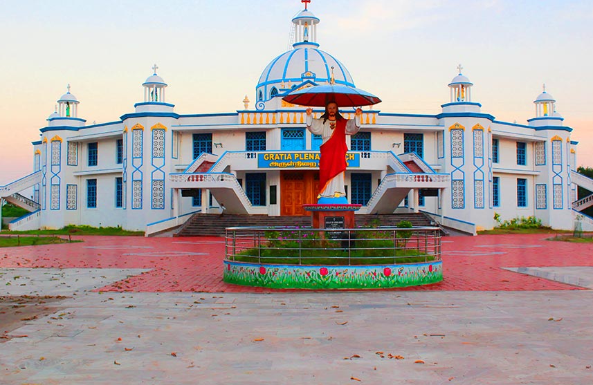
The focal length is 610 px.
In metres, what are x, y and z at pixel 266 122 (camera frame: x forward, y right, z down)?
(37.11, -1.84, -4.24)

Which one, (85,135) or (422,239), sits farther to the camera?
(85,135)

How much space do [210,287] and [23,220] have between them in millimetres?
31704

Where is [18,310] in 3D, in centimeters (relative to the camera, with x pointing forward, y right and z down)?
(939, -421, 178)

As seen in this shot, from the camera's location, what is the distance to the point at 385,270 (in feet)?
38.3

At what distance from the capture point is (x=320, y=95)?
15133mm

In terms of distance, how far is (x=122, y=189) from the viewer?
1540 inches

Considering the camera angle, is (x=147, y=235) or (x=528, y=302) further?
(x=147, y=235)

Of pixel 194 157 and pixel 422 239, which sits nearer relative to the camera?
pixel 422 239

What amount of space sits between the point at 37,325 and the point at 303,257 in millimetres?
5288

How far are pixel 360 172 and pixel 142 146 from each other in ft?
43.7

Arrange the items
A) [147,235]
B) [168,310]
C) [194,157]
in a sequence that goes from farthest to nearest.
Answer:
[194,157] → [147,235] → [168,310]

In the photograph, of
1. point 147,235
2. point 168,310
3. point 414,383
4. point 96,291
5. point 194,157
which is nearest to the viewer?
point 414,383

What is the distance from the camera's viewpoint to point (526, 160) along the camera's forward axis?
4061 cm

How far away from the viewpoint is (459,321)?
830cm

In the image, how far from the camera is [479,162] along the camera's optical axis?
1442 inches

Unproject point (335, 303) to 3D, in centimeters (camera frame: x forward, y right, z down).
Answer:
(995, 64, 179)

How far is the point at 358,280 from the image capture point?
11.6 metres

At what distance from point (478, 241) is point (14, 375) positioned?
24106mm

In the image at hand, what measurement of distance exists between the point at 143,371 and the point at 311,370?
1585 millimetres

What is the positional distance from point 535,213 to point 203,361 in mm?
37620

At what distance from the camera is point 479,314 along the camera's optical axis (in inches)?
347

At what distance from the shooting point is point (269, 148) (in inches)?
1466
